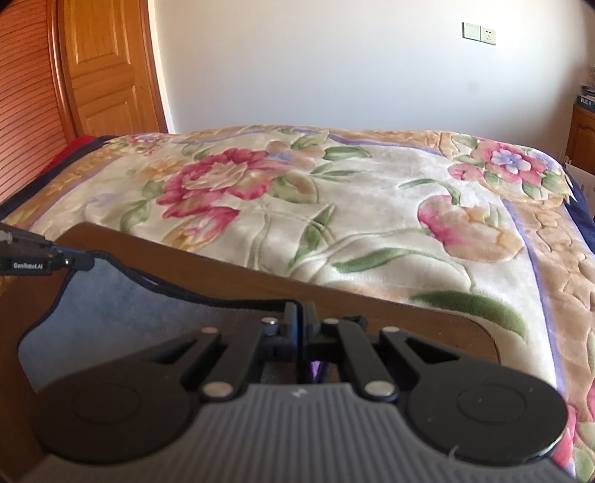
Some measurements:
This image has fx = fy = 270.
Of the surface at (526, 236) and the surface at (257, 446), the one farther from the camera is the surface at (526, 236).
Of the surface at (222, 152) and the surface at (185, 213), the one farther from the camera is the surface at (222, 152).
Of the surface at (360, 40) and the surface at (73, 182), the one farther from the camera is the surface at (360, 40).
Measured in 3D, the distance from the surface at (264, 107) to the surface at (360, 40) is 65.8 cm.
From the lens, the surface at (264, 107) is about 142.8 cm away.
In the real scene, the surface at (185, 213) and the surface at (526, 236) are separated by 53.7 cm, point to point.
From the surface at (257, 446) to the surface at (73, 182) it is 83.7 cm.
